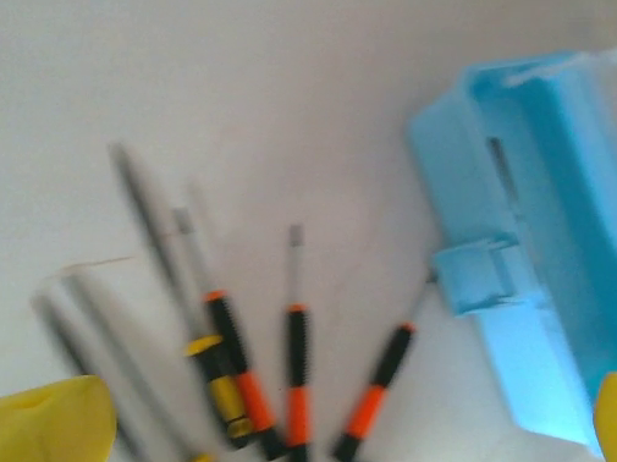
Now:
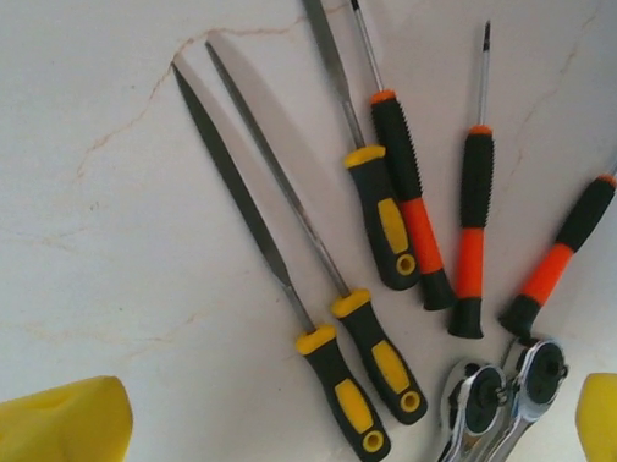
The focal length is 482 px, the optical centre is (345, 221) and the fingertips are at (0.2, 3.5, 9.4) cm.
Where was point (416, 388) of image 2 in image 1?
out of view
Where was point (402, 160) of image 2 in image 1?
[233, 344]
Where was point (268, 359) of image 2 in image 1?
out of view
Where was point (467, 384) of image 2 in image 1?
out of view
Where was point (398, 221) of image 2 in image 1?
[235, 392]
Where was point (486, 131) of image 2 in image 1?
[303, 307]
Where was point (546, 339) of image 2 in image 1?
out of view
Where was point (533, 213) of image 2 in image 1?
[350, 363]
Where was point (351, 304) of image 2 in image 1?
out of view
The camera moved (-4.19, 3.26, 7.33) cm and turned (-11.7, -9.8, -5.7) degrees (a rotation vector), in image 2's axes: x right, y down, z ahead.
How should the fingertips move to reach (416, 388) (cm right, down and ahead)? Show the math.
Same point in image 1: out of view, so can't triangulate
Depth by eye ≈ 19.9 cm
Right of the camera = (x − centre x) × depth ÷ focal length = (416 − 345) × 19.9 ÷ 482 = 2.9 cm
Down from the camera = (y − centre y) × depth ÷ focal length = (388 − 221) × 19.9 ÷ 482 = 6.9 cm
From the fingertips = (right, down, depth) − fingertips = (2.9, 6.9, 19.9) − (0.2, 3.5, 9.4) = (2.7, 3.4, 10.5) cm
Would the fingertips close on that exact spot? no
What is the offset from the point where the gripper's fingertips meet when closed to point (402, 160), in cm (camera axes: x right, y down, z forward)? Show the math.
Same point in image 1: (233, 344)
Lens distortion: small
With the camera's turn undone = (233, 344) rotated by (11.7, 9.8, 5.7) degrees = (313, 234)
Disparity in x = 313 − 402 = -89 px
Pixels from centre = 313 − 345 = -32 px
Depth = (focal length × move right − pixels from centre × move ahead) ÷ disparity = (482 × (-4.19) − (-32) × 7.33) ÷ (-89) = (-2019.58 − (-234.56)) ÷ (-89) = -1785.02 ÷ (-89) = 20.1 cm
Right of the camera = (x − centre x) × depth ÷ focal length = (402 − 345) × 20.1 ÷ 482 = 2.4 cm
Down from the camera = (y − centre y) × depth ÷ focal length = (160 − 221) × 20.1 ÷ 482 = -2.5 cm
From the fingertips = (right, down, depth) − fingertips = (2.4, -2.5, 20.1) − (0.2, 3.5, 9.4) = (2.2, -6.0, 10.7) cm
Would the fingertips close on that exact spot? no
